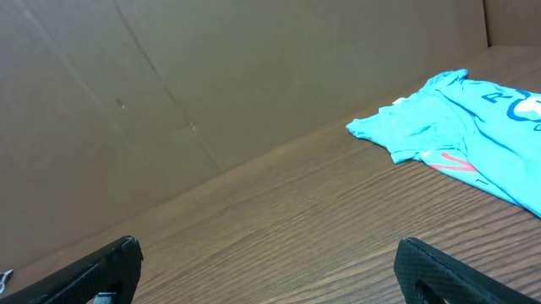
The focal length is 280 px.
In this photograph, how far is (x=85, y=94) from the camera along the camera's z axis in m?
0.550

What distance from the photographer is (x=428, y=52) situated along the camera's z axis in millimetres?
597

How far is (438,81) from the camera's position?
55.2 centimetres

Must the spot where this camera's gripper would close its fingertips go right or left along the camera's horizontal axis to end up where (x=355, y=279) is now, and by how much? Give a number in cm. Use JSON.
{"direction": "right", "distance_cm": 8.9}

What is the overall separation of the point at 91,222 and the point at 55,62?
1.235 ft

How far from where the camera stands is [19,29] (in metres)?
0.492

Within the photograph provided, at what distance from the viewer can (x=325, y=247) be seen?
328 mm

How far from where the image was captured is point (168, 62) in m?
0.544

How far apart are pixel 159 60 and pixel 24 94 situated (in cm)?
27.5

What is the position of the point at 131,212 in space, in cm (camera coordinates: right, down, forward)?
(-33.5, 15.1, 67.0)

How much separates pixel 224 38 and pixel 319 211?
14.86 inches

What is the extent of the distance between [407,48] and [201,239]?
22.40 inches

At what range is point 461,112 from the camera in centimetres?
42.9

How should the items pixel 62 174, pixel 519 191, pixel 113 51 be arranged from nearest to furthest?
pixel 519 191 → pixel 113 51 → pixel 62 174

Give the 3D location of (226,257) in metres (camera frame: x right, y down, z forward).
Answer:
(-0.060, 0.152, 0.392)

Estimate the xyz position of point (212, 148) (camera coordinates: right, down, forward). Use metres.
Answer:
(-0.127, -0.006, 0.627)

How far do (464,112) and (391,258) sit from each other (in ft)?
0.944

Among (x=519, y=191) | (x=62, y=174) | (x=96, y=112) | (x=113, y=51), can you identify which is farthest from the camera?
(x=62, y=174)

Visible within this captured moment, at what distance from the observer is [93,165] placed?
0.611 meters

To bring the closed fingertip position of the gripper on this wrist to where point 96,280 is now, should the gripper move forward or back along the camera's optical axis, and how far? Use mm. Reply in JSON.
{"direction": "back", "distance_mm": 24}

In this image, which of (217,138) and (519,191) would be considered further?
(217,138)

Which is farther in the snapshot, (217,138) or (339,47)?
(217,138)

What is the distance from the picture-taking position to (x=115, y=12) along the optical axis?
1.639ft

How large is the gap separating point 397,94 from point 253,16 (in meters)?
0.352

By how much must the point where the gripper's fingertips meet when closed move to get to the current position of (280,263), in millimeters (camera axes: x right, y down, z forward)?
(15, 104, 244)

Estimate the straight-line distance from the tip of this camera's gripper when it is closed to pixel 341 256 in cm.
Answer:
24.4

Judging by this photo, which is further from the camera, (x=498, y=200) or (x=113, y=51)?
(x=113, y=51)
